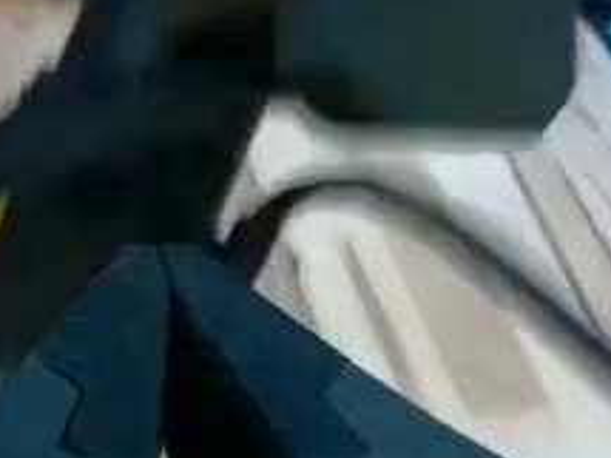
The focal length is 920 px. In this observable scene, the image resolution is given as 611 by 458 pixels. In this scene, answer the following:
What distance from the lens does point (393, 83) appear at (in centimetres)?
16.9

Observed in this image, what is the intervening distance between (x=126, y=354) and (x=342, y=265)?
0.315 m

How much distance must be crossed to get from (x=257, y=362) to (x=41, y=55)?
32.3 cm

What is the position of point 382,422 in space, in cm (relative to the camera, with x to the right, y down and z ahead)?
(0.5, 1.3, 6.9)

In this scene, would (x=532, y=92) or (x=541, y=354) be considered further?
(x=541, y=354)

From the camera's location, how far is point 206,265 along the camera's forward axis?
9.8cm

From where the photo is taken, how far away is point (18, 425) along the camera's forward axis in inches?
2.41

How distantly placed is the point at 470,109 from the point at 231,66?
0.047 meters

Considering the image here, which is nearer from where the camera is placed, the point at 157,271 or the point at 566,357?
the point at 157,271

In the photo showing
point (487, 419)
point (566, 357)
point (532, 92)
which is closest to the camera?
point (532, 92)

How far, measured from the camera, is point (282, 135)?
414 mm

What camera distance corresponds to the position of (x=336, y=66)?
0.165m

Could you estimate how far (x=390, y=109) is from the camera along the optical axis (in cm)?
16.9

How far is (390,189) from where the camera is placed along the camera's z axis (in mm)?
425

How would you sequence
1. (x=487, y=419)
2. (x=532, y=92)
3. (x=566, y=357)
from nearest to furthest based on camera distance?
(x=532, y=92), (x=487, y=419), (x=566, y=357)

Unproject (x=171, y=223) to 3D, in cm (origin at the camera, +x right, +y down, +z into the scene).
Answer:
(-2.8, -0.1, 19.1)

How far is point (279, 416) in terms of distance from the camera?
0.068 metres

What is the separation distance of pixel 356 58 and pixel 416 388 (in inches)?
8.94

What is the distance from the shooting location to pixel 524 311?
0.426m

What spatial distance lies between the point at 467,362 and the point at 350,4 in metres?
0.252

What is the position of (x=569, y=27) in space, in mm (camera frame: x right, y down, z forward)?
(49, -39, 191)

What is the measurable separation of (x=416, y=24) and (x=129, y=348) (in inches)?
4.39

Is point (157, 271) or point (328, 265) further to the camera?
point (328, 265)
